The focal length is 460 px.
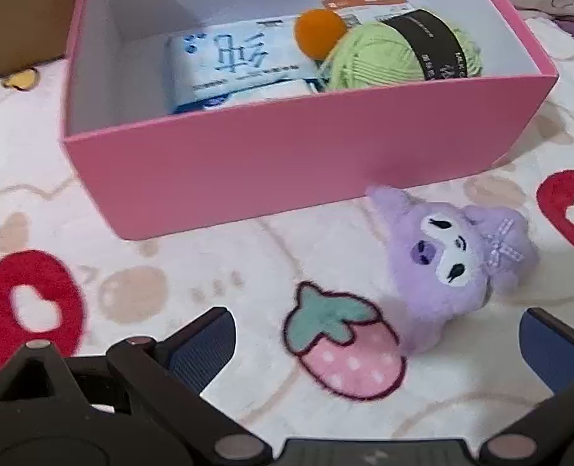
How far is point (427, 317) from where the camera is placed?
0.257m

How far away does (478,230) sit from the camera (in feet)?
0.885

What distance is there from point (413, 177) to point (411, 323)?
4.06 inches

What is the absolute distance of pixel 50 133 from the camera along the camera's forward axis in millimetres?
332

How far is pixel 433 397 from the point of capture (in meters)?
0.257

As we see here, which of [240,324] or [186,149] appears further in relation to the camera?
[240,324]

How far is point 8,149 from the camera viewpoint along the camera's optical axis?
32.4cm

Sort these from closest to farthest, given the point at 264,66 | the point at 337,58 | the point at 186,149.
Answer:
the point at 186,149
the point at 337,58
the point at 264,66

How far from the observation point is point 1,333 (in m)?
0.266

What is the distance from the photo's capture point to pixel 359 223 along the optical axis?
0.309 meters

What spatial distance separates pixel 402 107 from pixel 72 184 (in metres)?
0.236

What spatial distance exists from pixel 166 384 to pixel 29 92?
36.7cm

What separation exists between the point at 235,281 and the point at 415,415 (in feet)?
0.450

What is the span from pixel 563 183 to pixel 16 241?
1.382 feet

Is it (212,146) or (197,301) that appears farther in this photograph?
(197,301)

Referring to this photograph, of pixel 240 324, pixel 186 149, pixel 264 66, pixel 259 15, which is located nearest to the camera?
pixel 186 149

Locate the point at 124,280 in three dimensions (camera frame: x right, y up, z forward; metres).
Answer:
(-0.107, -0.031, 0.289)

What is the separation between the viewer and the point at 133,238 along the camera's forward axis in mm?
298

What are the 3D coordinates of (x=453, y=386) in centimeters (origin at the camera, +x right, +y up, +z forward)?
(9.8, -9.5, 25.9)

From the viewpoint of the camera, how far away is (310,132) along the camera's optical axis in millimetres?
236

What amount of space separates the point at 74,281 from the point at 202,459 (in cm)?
25.7

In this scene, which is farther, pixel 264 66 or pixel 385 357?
pixel 264 66

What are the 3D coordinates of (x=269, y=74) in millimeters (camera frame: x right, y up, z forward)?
(-16, 118, 334)
